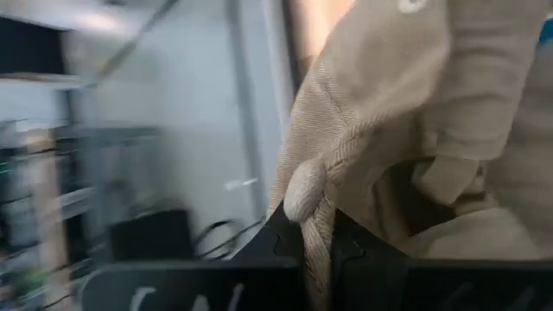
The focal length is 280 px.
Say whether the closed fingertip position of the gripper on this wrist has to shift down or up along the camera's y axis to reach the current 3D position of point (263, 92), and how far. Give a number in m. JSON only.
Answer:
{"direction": "up", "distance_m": 0.399}

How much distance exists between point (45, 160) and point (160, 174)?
0.886 m

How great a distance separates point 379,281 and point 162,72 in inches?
107.74

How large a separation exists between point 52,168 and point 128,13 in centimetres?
180.6

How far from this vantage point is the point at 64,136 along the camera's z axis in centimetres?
205.2

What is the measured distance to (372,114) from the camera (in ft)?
0.319

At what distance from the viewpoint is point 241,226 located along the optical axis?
6.038 feet

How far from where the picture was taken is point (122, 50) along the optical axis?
3.030 meters

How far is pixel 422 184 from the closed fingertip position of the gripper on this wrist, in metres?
0.073

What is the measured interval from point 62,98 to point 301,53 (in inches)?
191.07

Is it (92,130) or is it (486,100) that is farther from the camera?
(92,130)

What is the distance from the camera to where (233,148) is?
6.052 ft

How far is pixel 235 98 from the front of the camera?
1.799 m

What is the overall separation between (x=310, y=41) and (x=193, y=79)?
1.978 meters

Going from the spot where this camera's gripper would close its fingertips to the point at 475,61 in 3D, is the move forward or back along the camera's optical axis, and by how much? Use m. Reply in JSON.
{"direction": "forward", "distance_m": 0.021}

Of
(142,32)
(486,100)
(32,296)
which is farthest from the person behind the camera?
(142,32)

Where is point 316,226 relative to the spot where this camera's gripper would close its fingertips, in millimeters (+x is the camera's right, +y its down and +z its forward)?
(0, 0, -33)

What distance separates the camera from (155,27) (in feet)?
8.152

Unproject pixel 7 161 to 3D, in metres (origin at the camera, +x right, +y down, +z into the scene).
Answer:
(-2.030, 0.030, 2.071)

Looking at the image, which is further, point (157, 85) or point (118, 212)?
point (157, 85)

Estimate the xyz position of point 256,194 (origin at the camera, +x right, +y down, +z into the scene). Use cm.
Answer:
(-13.9, 22.7, 172.7)

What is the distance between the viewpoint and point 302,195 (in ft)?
0.262

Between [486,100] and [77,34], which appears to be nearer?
[486,100]

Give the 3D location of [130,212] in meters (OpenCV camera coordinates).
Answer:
(-1.346, 0.489, 2.514)

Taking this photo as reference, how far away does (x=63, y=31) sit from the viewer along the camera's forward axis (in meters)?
3.941

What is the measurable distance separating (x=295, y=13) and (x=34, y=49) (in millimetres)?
4816

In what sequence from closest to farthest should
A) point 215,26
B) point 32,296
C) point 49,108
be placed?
point 215,26
point 32,296
point 49,108
